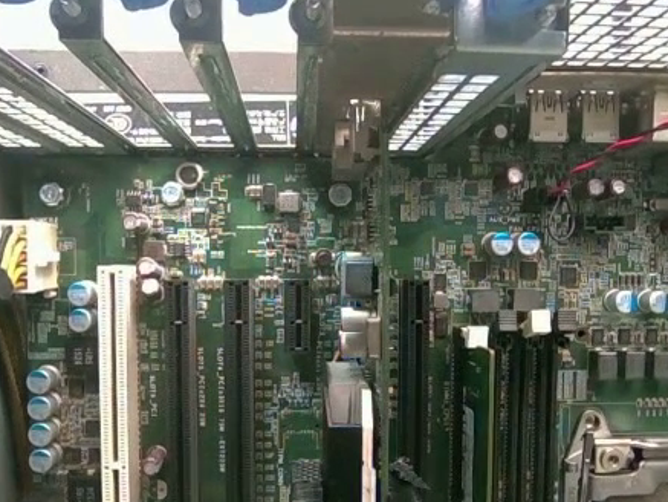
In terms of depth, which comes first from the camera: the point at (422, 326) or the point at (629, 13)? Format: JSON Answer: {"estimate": "point at (629, 13)"}
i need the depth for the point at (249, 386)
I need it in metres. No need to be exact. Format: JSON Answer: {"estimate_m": 0.21}
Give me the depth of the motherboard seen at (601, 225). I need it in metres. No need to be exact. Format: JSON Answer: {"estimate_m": 0.21}
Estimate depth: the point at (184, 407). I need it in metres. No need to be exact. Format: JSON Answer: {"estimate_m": 0.21}
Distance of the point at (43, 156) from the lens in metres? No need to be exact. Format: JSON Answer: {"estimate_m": 0.21}
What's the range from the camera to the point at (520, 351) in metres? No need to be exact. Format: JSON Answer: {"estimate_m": 0.21}
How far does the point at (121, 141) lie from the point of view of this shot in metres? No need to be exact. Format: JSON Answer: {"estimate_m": 0.20}
